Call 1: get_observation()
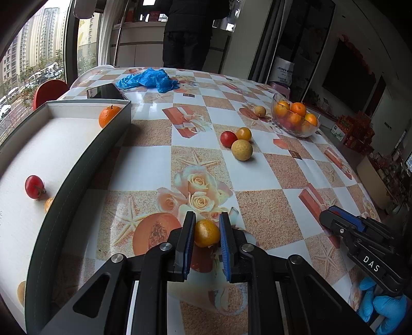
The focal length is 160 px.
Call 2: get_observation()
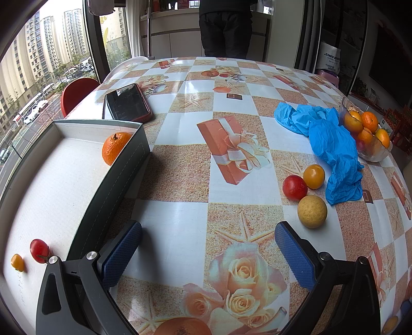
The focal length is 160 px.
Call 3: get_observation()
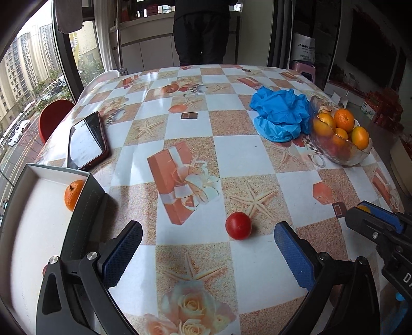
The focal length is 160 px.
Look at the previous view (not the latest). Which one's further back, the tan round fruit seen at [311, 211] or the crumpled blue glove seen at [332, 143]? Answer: The crumpled blue glove
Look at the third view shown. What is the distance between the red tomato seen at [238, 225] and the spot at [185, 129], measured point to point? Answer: ~14.8 centimetres
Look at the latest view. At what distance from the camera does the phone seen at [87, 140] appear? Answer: ~19.8 centimetres
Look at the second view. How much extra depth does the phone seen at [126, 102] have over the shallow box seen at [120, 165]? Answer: ~10.3 centimetres
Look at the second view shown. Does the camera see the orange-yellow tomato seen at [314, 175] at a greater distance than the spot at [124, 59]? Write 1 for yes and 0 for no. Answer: 0
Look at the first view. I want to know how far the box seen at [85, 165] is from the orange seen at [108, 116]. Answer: ~8.3 centimetres
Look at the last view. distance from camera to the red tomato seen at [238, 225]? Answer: ~11.7 centimetres
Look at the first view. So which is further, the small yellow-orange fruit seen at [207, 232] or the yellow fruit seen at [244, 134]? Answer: The yellow fruit
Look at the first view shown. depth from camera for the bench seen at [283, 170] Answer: ~20.3 centimetres
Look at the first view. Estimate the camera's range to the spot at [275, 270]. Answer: ~6.1 centimetres
